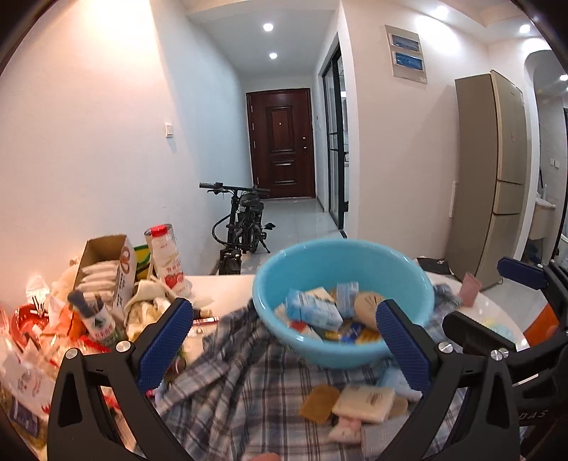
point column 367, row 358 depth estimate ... 20.7 centimeters.
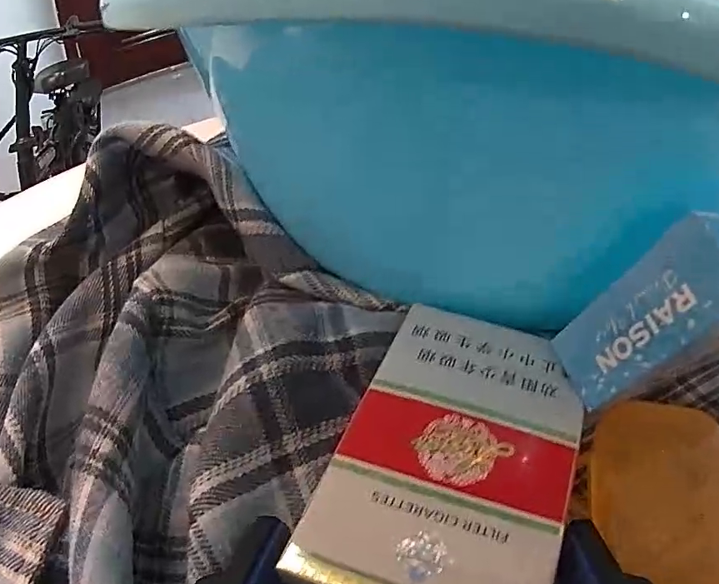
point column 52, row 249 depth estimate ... 16.9 centimeters.
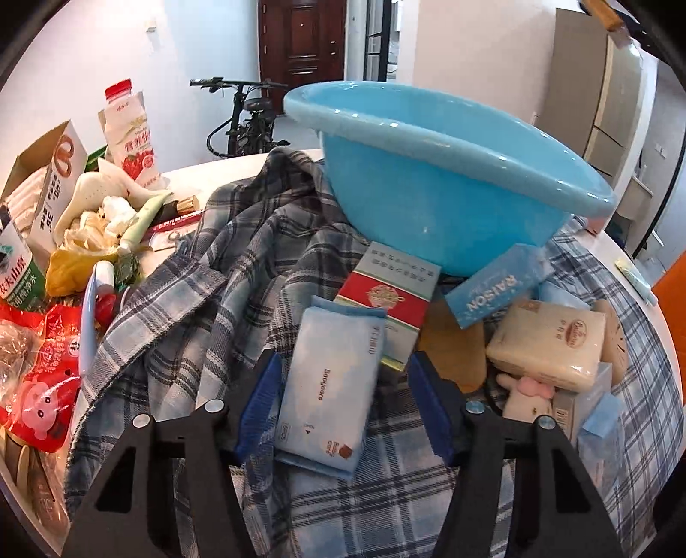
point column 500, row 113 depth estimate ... 24.0 centimeters.
